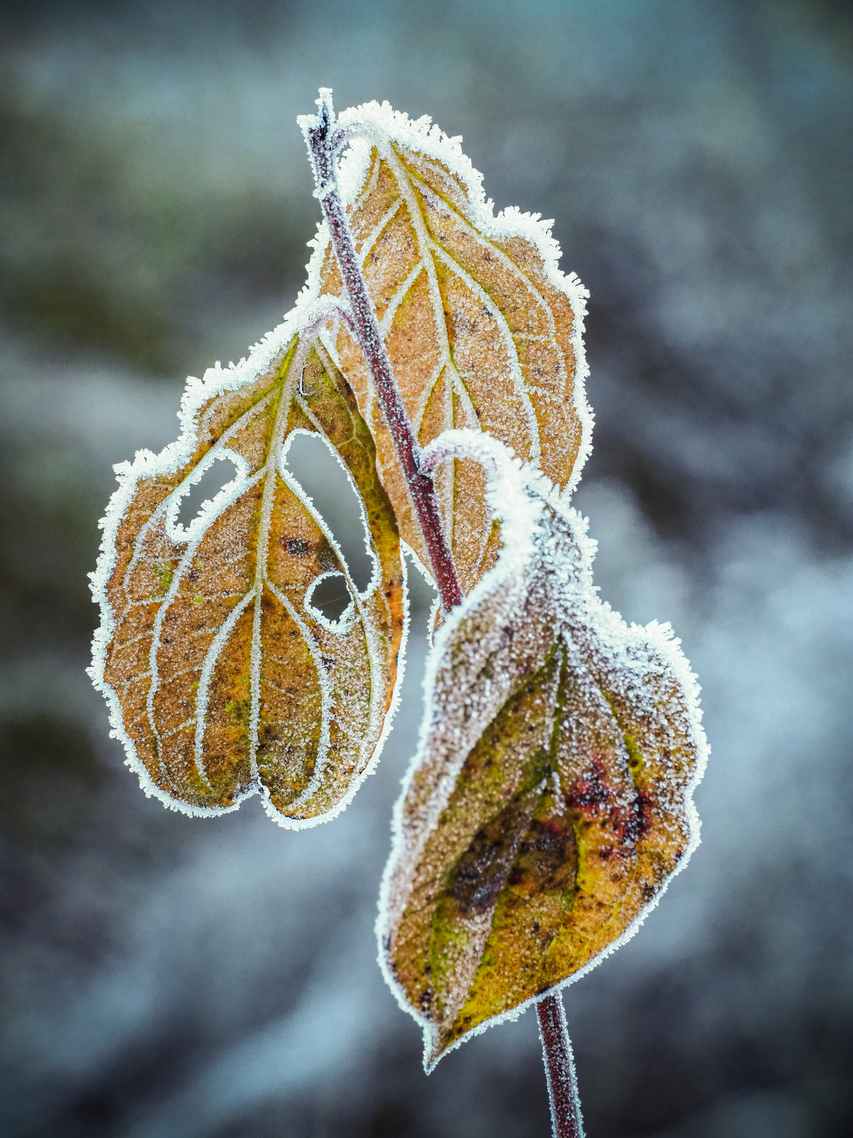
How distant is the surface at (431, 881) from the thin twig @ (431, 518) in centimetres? 3.0
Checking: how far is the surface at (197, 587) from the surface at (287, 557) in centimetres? 0.9
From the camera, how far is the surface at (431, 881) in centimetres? 5.9
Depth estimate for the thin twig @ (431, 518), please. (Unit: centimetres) 7.7
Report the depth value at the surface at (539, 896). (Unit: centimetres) 6.6
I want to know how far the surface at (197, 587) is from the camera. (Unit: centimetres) 8.8
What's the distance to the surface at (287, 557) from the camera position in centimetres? 9.1
